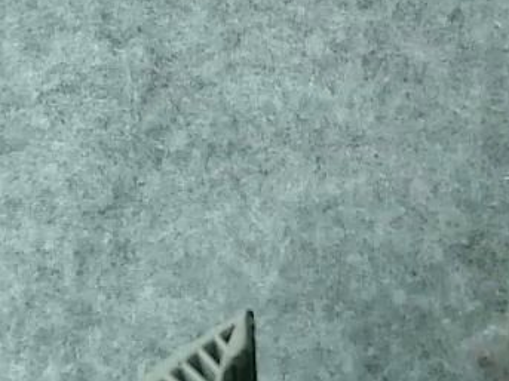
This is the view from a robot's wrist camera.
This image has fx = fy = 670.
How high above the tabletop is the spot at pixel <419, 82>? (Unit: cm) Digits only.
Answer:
0
